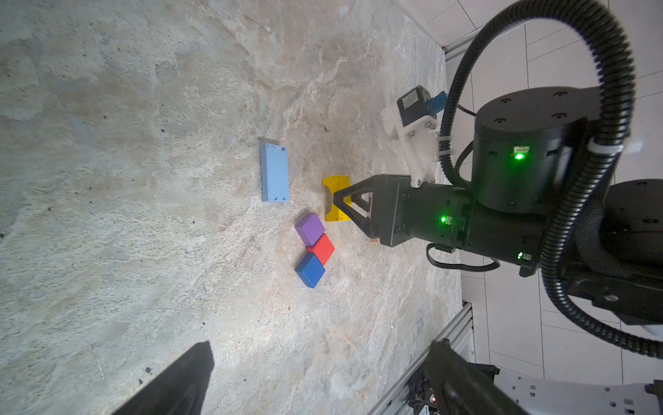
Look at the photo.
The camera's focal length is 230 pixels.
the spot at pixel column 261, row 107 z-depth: 27 cm.
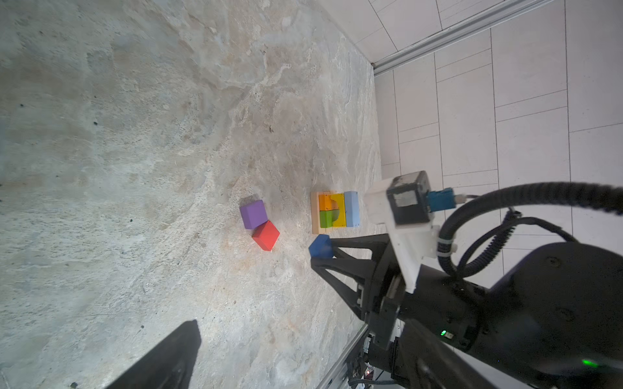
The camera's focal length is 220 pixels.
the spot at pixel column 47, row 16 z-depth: 16 cm.
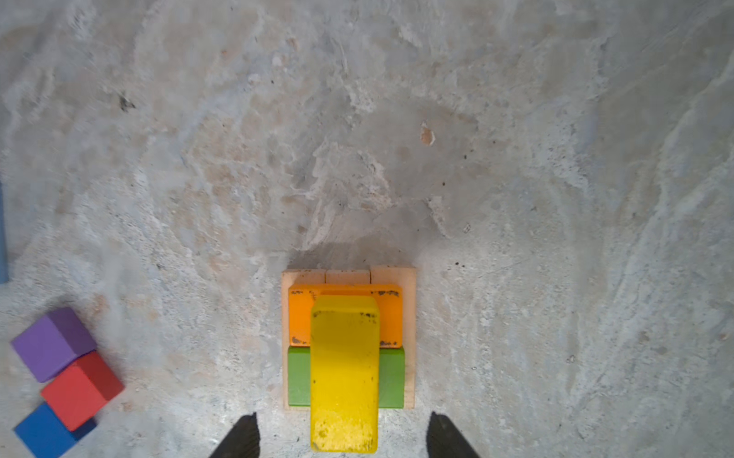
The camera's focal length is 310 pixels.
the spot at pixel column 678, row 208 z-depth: 19 cm.
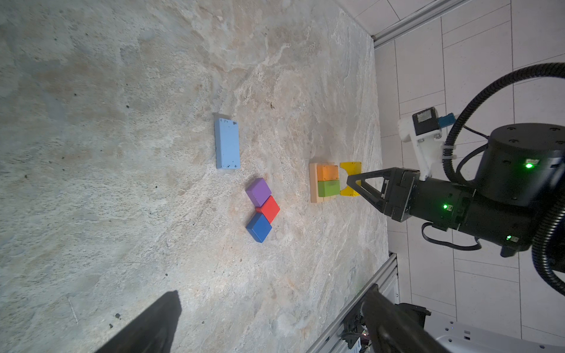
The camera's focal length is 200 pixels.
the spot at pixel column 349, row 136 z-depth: 55 cm.
